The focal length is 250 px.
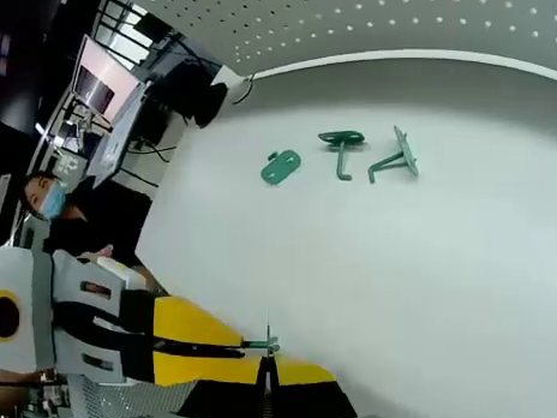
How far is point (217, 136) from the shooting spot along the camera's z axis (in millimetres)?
409

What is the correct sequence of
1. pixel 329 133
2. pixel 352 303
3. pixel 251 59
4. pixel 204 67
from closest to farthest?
pixel 352 303 → pixel 329 133 → pixel 251 59 → pixel 204 67

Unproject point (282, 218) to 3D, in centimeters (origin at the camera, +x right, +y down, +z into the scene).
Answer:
(0.4, 0.9, 25.4)

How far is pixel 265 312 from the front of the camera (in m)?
0.224

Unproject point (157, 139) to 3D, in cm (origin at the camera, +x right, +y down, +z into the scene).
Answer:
(-161.3, -97.5, 308.4)

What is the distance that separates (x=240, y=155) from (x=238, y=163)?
0.045 feet

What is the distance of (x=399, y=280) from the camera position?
163 millimetres

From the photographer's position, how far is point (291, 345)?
194 mm

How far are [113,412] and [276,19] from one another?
465 mm

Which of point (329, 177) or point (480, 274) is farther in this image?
point (329, 177)

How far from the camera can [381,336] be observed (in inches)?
6.07

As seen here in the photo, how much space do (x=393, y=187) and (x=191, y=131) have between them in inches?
17.34

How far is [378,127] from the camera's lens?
0.220m

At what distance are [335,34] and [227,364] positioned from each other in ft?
1.069

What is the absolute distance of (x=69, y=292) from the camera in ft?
0.354

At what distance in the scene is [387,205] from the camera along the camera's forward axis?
19.0 cm

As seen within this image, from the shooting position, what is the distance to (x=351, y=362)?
159 mm

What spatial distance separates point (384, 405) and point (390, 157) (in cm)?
19.1

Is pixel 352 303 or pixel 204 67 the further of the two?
pixel 204 67

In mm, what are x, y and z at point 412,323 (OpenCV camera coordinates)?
(94, 76, 144)

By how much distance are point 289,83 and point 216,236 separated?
23.8cm

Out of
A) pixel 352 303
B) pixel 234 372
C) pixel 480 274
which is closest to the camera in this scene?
pixel 234 372

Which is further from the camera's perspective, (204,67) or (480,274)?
(204,67)
